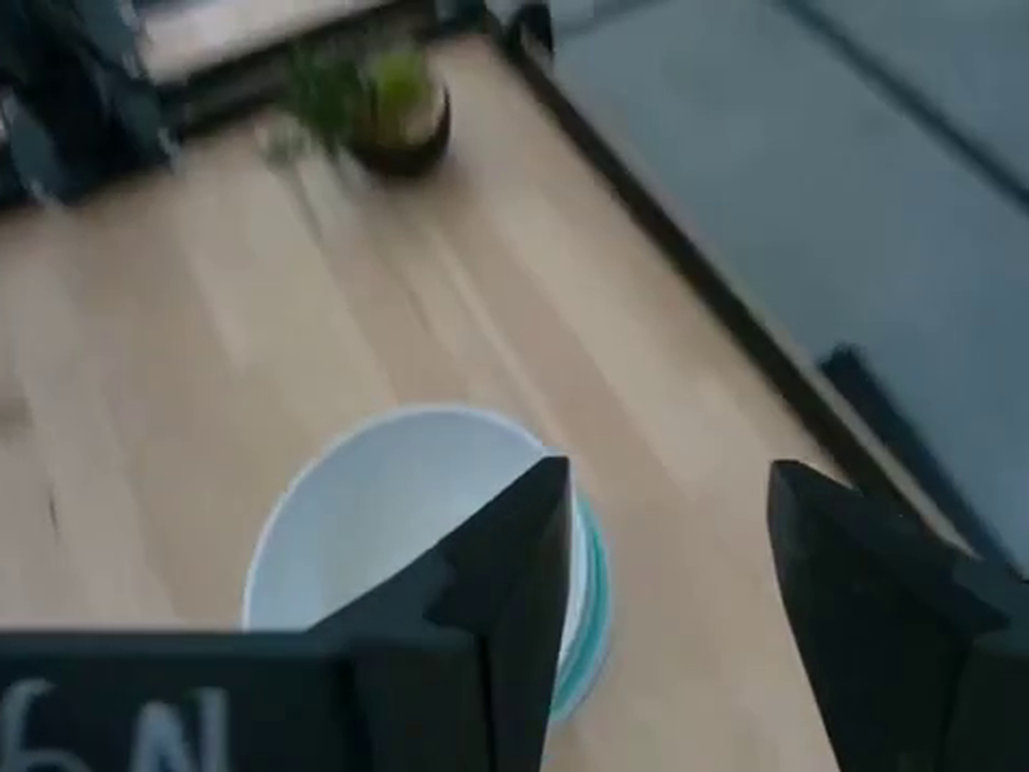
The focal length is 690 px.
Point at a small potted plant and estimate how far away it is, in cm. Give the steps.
Pixel: (367, 106)
Opposite edges: (287, 94), (448, 117)
Span in the image = √((448 - 287)² + (117 - 94)²) = 163 px
Physical span ≈ 12.3 cm
Depth = focal length · physical span / span in the image = 690 · 12.3 / 163 = 52.1 cm
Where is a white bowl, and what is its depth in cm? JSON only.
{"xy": [429, 459], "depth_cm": 35.5}
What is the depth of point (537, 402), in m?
0.514
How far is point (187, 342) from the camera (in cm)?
53.3
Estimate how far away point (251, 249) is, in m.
0.573
